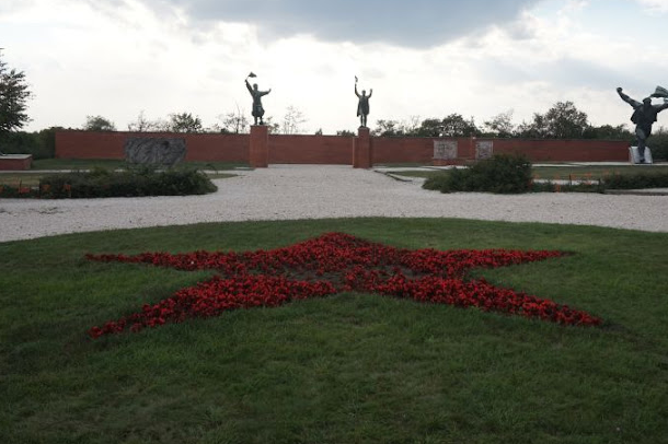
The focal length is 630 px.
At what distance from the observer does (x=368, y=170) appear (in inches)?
1361

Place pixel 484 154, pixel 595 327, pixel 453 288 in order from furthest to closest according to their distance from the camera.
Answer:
pixel 484 154 → pixel 453 288 → pixel 595 327

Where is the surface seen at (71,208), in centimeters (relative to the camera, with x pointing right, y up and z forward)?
(-545, 29, 1335)

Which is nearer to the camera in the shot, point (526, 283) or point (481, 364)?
point (481, 364)

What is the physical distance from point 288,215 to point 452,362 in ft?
26.7

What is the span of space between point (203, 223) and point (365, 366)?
22.8 feet

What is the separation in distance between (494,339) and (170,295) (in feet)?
8.94

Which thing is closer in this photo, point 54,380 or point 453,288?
point 54,380

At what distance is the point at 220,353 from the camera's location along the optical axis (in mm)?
4109

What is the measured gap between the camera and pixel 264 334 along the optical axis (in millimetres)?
4471

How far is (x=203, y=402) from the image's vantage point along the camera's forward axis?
3.42 meters

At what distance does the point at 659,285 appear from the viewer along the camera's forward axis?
5705 mm

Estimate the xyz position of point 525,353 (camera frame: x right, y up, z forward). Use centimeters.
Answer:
(122, -84, 403)

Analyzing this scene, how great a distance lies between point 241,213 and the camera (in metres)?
12.1

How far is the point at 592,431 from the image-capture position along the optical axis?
303cm

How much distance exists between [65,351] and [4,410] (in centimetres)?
87

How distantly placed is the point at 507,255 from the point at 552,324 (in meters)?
2.58

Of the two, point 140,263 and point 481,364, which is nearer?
point 481,364

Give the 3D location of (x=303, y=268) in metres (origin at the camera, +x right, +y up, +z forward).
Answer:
(-0.31, -0.49, 6.65)

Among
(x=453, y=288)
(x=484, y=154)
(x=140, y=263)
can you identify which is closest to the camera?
(x=453, y=288)

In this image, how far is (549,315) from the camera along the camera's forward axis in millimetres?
4783

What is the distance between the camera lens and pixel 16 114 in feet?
55.6

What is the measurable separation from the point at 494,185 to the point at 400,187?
3468mm
